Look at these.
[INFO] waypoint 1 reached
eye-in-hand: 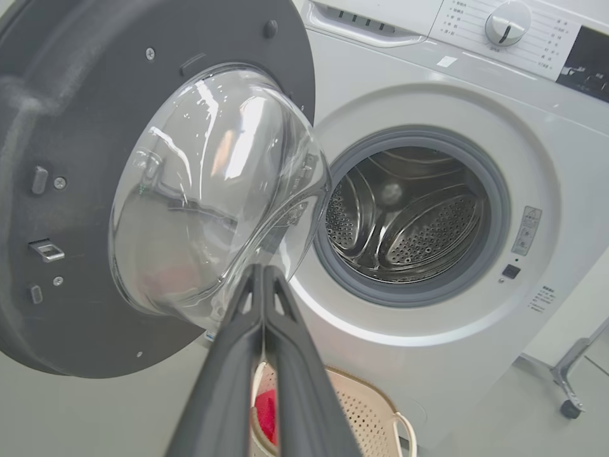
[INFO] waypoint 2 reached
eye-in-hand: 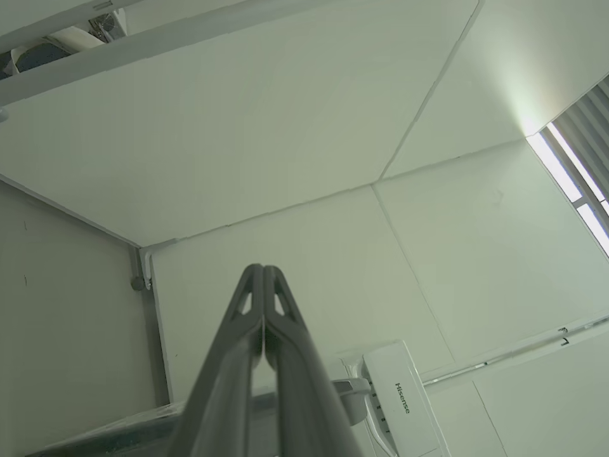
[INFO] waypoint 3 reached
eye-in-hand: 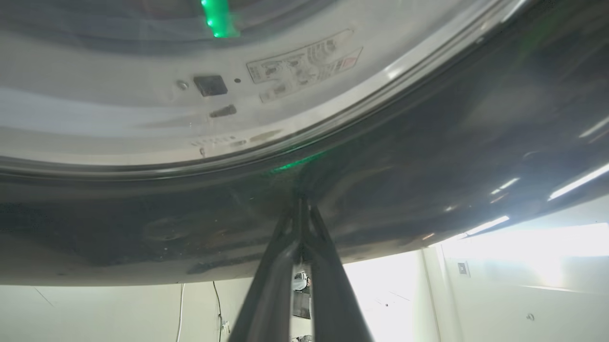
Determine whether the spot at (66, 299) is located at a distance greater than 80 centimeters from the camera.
No.
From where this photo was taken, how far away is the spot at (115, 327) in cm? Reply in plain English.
It's 56.7 centimeters away.
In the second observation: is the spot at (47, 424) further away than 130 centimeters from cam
No.
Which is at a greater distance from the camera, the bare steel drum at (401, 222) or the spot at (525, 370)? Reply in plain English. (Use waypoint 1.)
I'd go with the spot at (525, 370).
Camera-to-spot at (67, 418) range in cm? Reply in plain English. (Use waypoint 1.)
44.6 centimeters from the camera.
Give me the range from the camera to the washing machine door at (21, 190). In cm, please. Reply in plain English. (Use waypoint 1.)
About 15.0 centimeters from the camera.
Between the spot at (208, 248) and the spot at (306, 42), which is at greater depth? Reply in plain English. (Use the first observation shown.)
I'd go with the spot at (306, 42).
